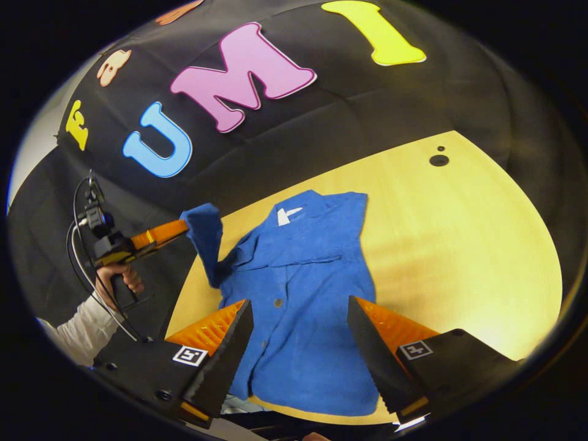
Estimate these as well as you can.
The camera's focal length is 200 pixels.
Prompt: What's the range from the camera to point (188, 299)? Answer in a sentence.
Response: I'd estimate 61.8 cm.

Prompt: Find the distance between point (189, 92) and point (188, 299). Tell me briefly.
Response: Estimated: 80.6 cm.

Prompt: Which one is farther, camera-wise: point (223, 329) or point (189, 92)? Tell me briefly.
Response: Looks like point (189, 92).

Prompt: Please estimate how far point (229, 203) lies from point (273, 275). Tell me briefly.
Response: About 50.6 cm, straight-line.

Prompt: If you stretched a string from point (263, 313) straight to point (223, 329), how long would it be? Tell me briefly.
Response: roughly 31.5 cm

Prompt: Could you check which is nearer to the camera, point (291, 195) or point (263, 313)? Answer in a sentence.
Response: I'd say point (263, 313).

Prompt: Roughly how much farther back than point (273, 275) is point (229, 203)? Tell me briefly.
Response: Looks like 38.0 cm.

